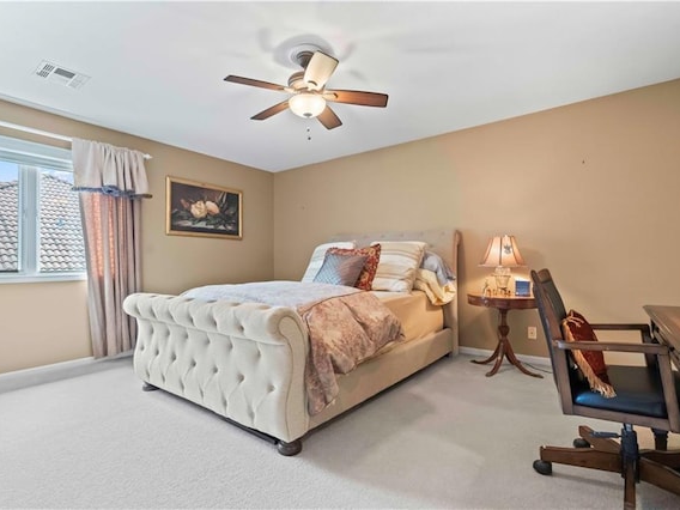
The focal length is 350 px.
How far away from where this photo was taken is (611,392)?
1.45 meters

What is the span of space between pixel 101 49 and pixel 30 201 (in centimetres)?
180

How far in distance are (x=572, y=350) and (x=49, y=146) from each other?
14.3ft

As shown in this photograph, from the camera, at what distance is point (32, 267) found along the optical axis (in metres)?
3.27

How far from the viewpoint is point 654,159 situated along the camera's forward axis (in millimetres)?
2883

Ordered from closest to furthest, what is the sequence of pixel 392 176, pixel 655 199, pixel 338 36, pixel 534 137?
pixel 338 36 → pixel 655 199 → pixel 534 137 → pixel 392 176

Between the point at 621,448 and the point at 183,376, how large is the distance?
2457 mm

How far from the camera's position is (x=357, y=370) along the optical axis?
2312mm

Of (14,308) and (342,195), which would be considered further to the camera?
(342,195)

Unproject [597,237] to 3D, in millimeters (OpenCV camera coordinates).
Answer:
(2265, -151, 3105)

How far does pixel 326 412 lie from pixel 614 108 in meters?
3.41

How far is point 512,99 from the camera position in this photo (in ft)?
10.2

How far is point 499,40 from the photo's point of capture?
226 cm

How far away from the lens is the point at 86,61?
2.49 m

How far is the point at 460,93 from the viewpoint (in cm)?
300

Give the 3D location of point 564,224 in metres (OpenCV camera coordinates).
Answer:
(2.06, -0.28, 3.25)

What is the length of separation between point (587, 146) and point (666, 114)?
0.55 metres

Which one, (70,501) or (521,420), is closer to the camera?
(70,501)

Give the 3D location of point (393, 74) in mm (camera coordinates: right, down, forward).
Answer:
(404, -1360, 2679)

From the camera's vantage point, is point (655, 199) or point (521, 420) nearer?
point (521, 420)

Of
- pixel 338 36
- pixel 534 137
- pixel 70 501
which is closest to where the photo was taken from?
pixel 70 501

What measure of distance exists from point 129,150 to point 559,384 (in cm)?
421

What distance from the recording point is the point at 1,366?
302 centimetres
